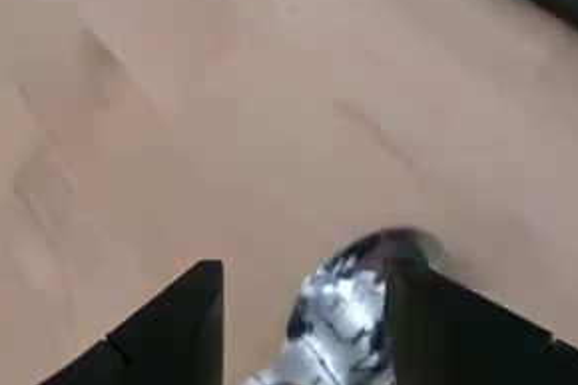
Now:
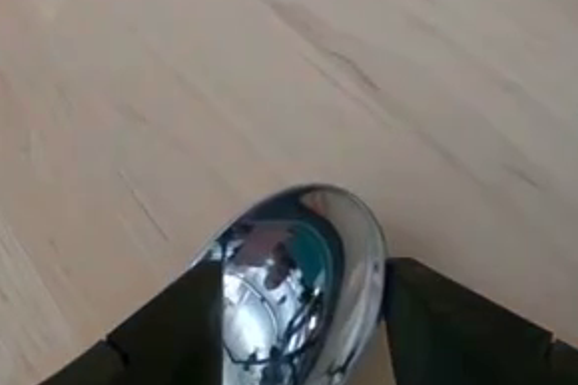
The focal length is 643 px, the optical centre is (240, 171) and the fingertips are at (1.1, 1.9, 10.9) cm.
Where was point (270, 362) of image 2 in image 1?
[371, 339]
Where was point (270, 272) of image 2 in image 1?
[376, 275]
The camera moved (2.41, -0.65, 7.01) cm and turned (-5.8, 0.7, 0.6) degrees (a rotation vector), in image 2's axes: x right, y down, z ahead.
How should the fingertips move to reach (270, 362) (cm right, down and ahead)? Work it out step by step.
Same point in image 1: (371, 339)
Lens distortion: small
Without the rotation = (371, 339) rotated by (5.8, -0.7, -0.6) degrees = (362, 269)
Parallax in y = 269 − 362 = -93 px
Pixels from centre = 269 − 171 = 98 px
Depth = (focal length × move down − pixels from centre × move ahead) ÷ parallax = (643 × (-0.65) − 98 × 7.01) ÷ (-93) = (-417.95 − 686.98) ÷ (-93) = -1104.93 ÷ (-93) = 11.9 cm
Right of the camera = (x − centre x) × depth ÷ focal length = (270 − 240) × 11.9 ÷ 643 = 0.6 cm
Down from the camera = (y − centre y) × depth ÷ focal length = (362 − 171) × 11.9 ÷ 643 = 3.5 cm
From the fingertips = (right, down, depth) − fingertips = (0.6, 3.5, 11.9) − (1.1, 1.9, 10.9) = (-0.5, 1.6, 1.0) cm
Would the fingertips close on that exact spot? no
